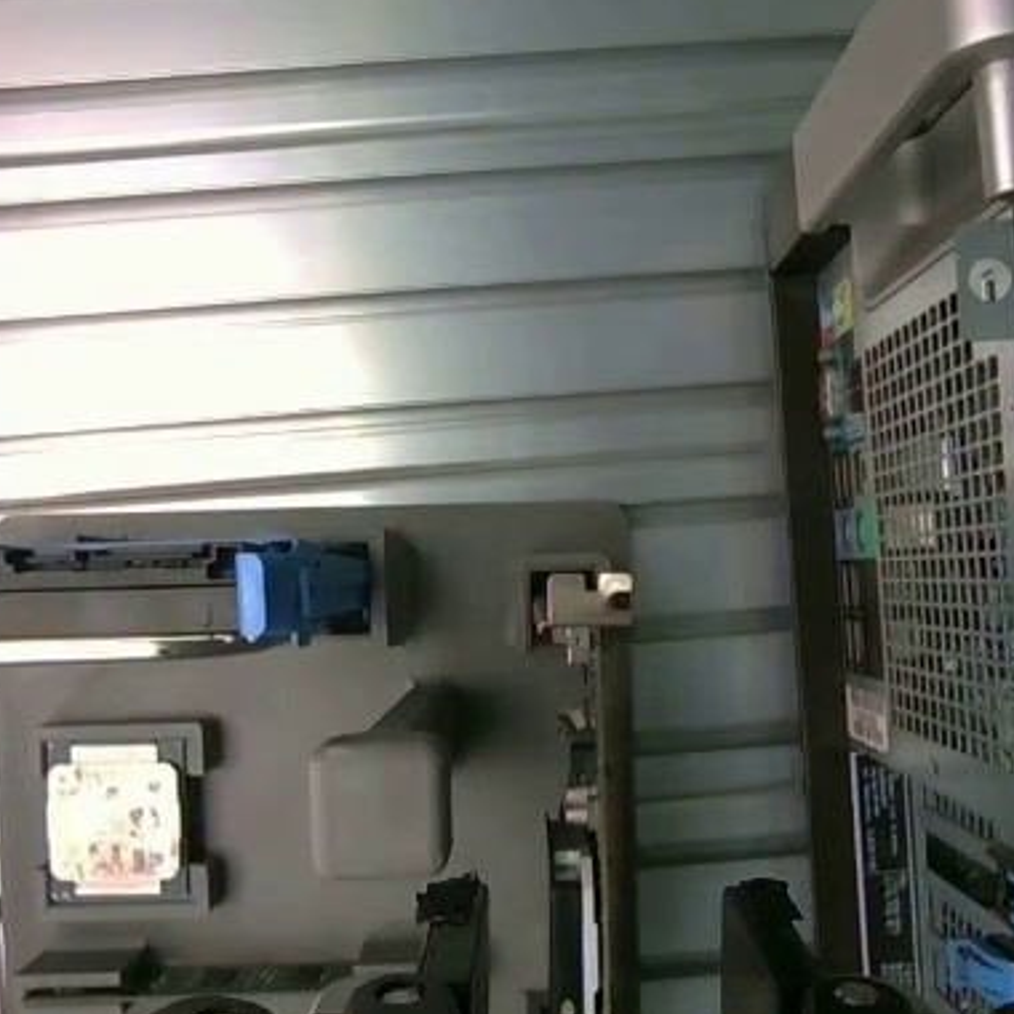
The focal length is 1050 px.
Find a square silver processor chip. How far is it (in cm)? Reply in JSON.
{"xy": [113, 807], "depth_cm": 34.3}
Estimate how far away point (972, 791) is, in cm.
25.5
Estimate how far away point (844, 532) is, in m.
0.340
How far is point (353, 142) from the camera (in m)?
0.361
